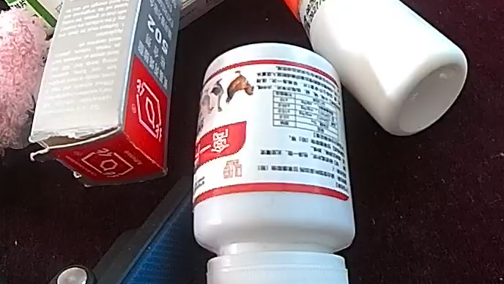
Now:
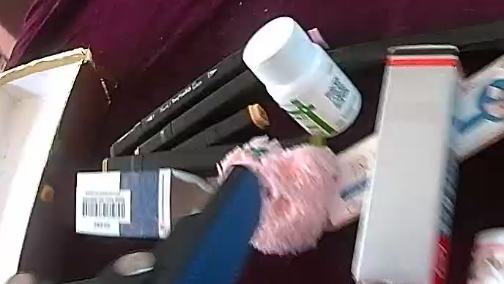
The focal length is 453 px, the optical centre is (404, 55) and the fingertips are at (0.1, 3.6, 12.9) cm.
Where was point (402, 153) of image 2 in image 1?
out of view
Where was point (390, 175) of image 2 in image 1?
[81, 0]
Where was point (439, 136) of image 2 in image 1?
out of view
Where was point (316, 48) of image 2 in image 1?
out of view
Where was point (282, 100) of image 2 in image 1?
out of view
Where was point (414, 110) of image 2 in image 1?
out of view
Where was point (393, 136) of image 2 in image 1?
out of view
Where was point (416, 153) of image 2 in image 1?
out of view
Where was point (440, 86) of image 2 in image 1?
out of view
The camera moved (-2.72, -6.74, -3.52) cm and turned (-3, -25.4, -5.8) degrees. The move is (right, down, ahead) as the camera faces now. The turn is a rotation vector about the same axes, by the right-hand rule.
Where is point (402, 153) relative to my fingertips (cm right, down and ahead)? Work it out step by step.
Same point in image 1: out of view, so can't triangulate
Estimated depth ≈ 15.6 cm
Right of the camera = (x − centre x) × depth / focal length = (402 − 404) × 15.6 / 453 = -0.1 cm
Down from the camera = (y − centre y) × depth / focal length = (153 − 55) × 15.6 / 453 = 3.4 cm
From the fingertips = (right, down, depth) − fingertips = (-0.1, 3.4, 15.6) − (0.1, 3.6, 12.9) = (-0.2, -0.2, 2.7) cm
Between the fingers? no
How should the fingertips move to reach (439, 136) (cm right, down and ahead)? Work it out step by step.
Same point in image 1: out of view, so can't triangulate
Estimated depth ≈ 15.6 cm
Right of the camera = (x − centre x) × depth / focal length = (439 − 404) × 15.6 / 453 = 1.2 cm
Down from the camera = (y − centre y) × depth / focal length = (136 − 55) × 15.6 / 453 = 2.8 cm
From the fingertips = (right, down, depth) − fingertips = (1.2, 2.8, 15.6) − (0.1, 3.6, 12.9) = (1.1, -0.8, 2.7) cm
Between the fingers? no
